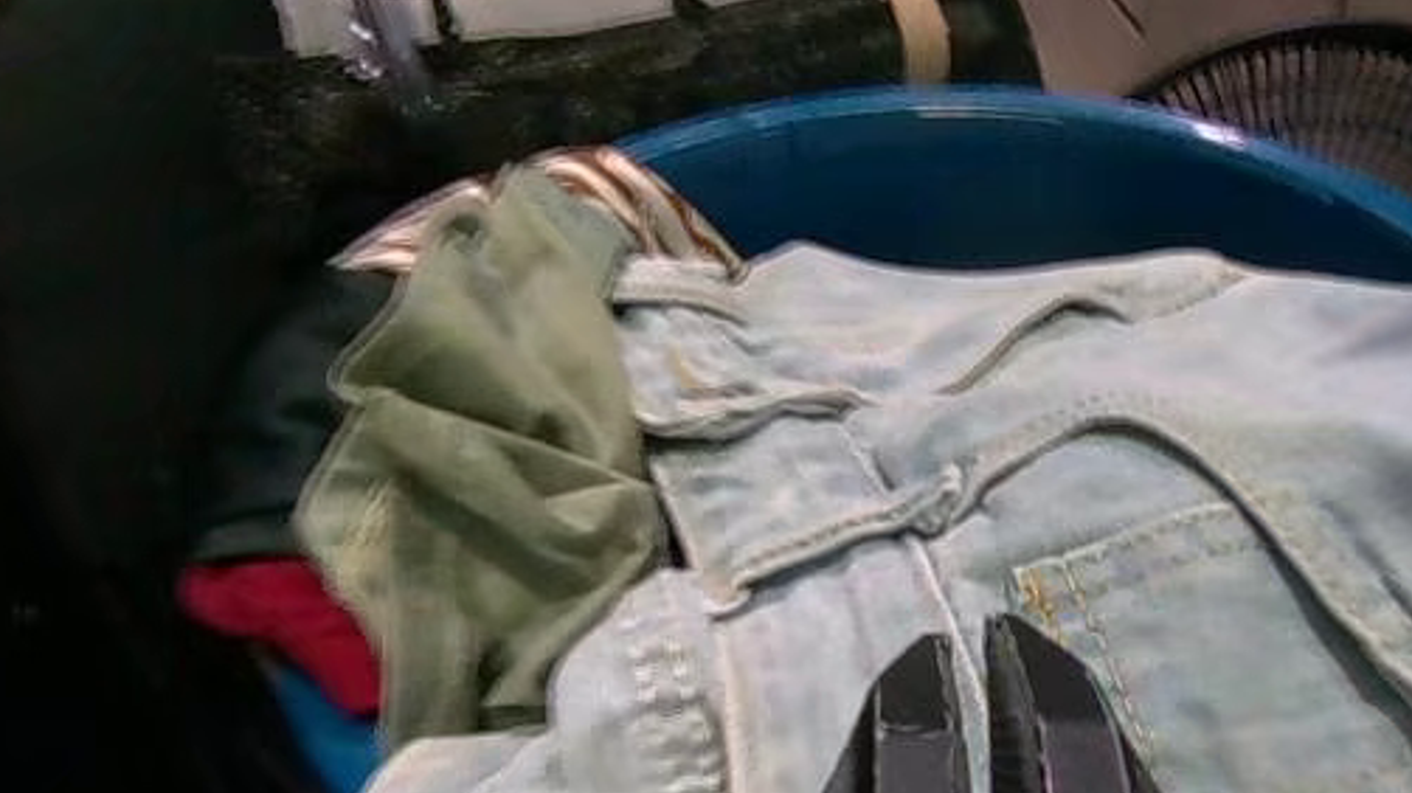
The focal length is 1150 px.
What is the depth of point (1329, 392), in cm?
22.1
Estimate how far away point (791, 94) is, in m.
0.40
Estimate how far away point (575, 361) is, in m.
0.27
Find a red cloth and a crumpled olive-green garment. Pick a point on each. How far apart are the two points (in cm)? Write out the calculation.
Red cloth: pixel (282, 631), depth ≈ 21.6 cm
Crumpled olive-green garment: pixel (462, 454), depth ≈ 23.3 cm
Gap in the image plane ≈ 4.5 cm
Depth gap = 23.3 - 21.6 = 1.7 cm
Distance = √(gap in the image plane² + depth gap²) = √(4.5² + 1.7²) = 4.8 cm
